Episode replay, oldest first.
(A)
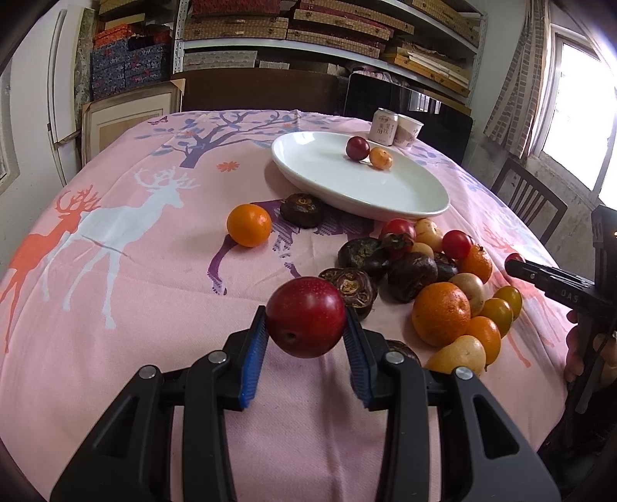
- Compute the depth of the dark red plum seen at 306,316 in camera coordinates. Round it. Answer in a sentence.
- In this image, the depth of the dark red plum seen at 306,316 is roughly 10 cm.
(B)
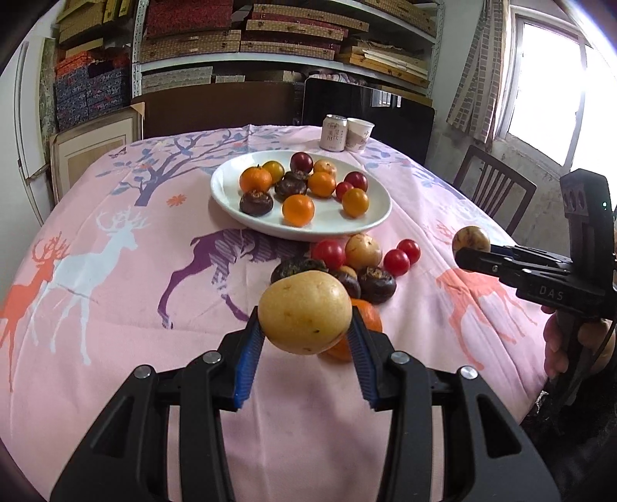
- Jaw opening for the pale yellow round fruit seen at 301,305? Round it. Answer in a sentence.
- Width-wise, the pale yellow round fruit seen at 301,305 comes in at 4 cm.
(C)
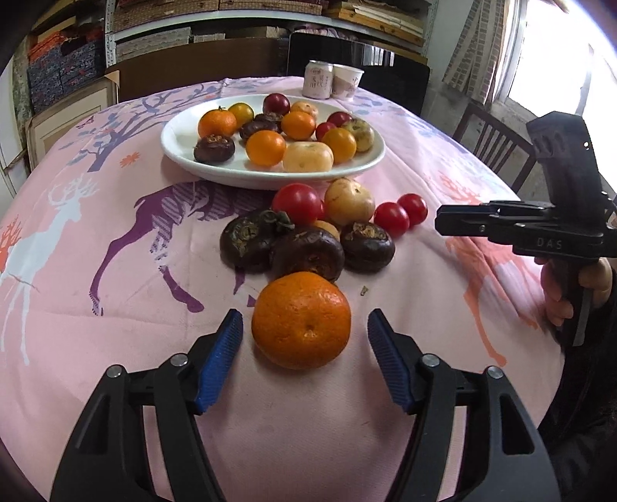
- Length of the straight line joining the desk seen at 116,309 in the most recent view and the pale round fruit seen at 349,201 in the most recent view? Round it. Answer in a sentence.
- The real-world distance between the desk seen at 116,309 in the most recent view and the pale round fruit seen at 349,201 in the most recent view is approximately 18 cm.
